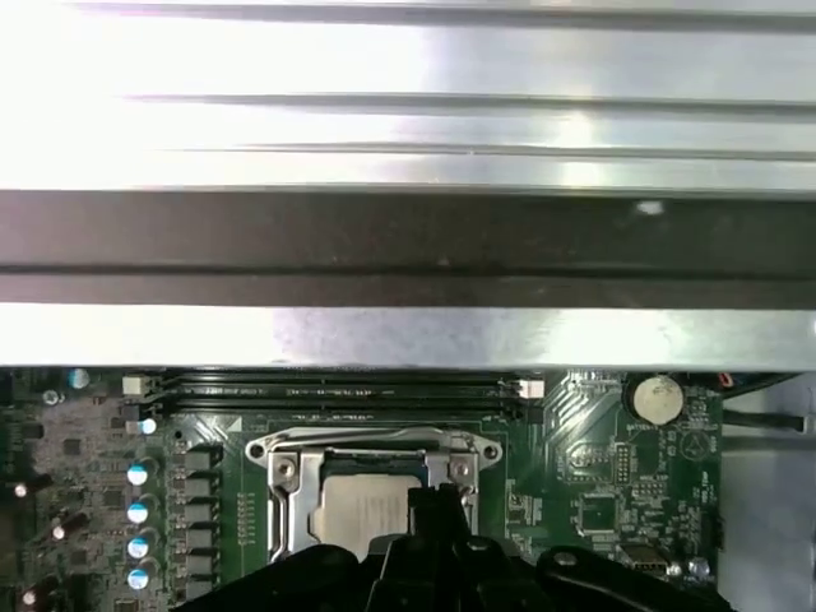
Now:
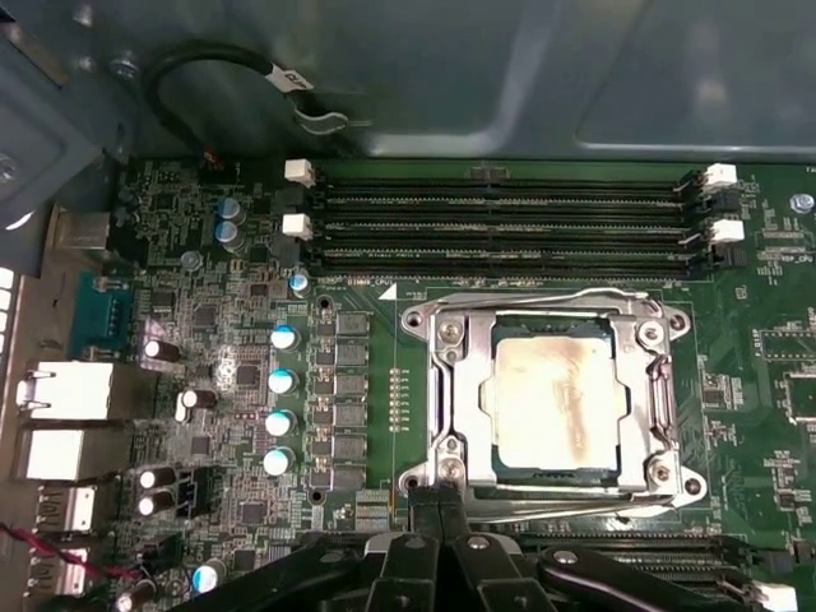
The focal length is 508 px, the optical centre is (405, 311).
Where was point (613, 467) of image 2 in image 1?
hidden
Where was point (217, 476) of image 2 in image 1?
[95, 581]
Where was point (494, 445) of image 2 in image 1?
hidden
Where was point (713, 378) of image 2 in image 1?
[518, 498]
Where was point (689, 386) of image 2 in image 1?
[496, 506]
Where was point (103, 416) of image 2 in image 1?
out of view
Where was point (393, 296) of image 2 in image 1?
[239, 428]
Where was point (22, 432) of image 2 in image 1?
out of view
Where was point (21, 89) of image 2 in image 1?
out of view
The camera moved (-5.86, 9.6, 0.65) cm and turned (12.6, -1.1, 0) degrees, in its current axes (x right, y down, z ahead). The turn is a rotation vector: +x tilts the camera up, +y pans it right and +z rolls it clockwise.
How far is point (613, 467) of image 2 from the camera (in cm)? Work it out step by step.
Same point in image 1: hidden, so can't triangulate
Estimated depth ≈ 16.5 cm
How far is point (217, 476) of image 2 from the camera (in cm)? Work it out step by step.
Same point in image 1: (95, 581)
Lens distortion: small
With the camera's turn undone = (95, 581) rotated by (-12.6, 1.1, 0) degrees = (60, 741)
Parallax in y = 741 − 476 = 265 px
Pixels from centre = 741 − 311 = 430 px
Depth = (focal length × move down − pixels from centre × move ahead) ÷ parallax = (508 × 9.6 − 430 × 0.65) ÷ 265 = (4876.8 − 279.5) ÷ 265 = 4597.3 ÷ 265 = 17.3 cm
